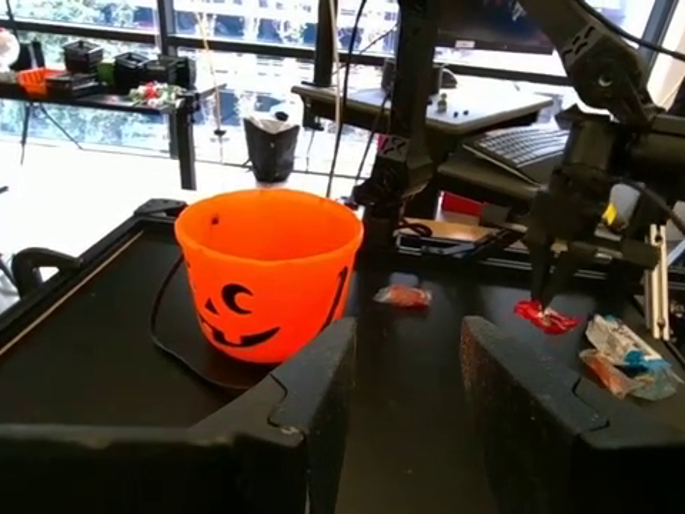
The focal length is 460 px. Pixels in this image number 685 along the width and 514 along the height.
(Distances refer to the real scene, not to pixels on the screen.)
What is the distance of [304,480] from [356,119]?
1.045 meters

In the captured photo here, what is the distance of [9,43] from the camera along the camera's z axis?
81.75 inches

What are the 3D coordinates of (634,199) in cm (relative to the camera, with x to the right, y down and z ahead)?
(39.9, -7.9, 62.0)

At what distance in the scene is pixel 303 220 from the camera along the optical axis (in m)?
0.523

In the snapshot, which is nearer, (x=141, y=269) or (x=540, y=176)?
(x=141, y=269)

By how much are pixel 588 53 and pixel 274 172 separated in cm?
290.1

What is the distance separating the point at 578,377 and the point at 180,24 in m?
3.847

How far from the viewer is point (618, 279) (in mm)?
658

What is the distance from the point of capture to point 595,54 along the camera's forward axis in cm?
44.0

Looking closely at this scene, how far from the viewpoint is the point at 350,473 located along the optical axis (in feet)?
1.199

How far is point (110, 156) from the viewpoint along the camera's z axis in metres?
3.503

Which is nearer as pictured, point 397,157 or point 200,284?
point 200,284

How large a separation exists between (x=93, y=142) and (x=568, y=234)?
3.838m

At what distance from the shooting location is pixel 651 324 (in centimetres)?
58.2

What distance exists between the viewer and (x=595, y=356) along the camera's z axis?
500 millimetres

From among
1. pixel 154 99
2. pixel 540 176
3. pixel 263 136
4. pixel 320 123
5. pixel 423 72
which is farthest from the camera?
pixel 263 136

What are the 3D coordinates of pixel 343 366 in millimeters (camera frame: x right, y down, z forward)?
(0, 21, 88)

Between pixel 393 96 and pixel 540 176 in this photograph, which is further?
pixel 540 176

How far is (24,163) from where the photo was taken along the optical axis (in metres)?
3.224

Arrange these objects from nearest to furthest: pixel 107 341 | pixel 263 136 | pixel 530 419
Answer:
pixel 530 419
pixel 107 341
pixel 263 136

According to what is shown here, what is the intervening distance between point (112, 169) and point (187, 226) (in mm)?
3267

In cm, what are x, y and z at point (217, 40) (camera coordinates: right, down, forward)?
(-89.7, -155.4, 333.7)

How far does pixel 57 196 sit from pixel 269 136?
1337mm
